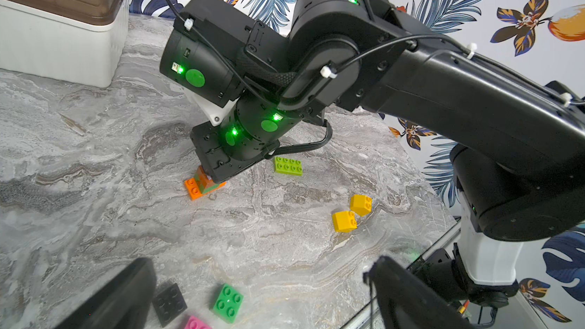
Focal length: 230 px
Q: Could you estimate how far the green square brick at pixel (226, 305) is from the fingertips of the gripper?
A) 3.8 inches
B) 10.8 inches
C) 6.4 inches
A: B)
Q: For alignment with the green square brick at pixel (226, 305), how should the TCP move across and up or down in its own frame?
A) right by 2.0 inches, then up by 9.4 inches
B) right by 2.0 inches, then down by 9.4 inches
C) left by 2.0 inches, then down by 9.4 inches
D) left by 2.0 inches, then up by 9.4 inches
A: C)
